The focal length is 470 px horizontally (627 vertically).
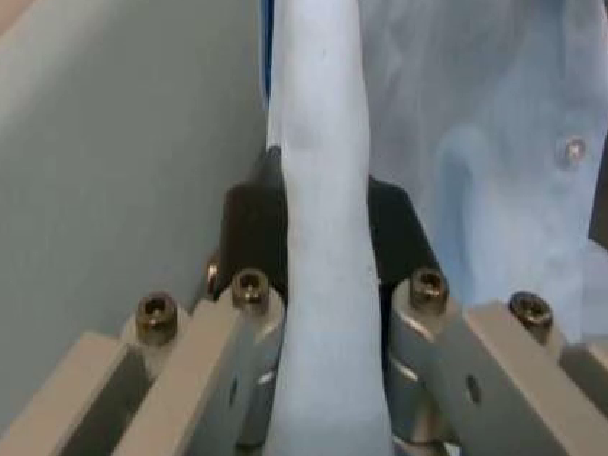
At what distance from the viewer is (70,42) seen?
533 millimetres

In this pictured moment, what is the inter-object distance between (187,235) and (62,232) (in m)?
0.218

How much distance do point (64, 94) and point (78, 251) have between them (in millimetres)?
142

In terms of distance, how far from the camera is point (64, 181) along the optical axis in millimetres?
528

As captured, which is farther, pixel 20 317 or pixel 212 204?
pixel 212 204

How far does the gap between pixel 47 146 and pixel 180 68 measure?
227 mm

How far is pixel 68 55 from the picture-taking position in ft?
1.740

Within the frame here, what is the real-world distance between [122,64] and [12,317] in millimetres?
266

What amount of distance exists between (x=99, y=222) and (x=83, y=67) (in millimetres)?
146

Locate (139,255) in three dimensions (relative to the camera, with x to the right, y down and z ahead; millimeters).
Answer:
(-230, 29, 638)

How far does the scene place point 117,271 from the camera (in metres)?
0.607

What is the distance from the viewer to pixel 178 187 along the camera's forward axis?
69.6 cm

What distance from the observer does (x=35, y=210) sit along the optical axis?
501 mm

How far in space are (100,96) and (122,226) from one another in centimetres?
13.1

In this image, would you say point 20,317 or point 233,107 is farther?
point 233,107

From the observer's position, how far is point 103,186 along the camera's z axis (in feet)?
1.890

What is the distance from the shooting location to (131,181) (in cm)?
61.3

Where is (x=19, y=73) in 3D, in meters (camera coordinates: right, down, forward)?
(-0.321, -0.130, 0.493)

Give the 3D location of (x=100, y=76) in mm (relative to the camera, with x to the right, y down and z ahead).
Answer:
(-256, -143, 560)

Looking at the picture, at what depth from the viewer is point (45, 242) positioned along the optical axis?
51.4 cm
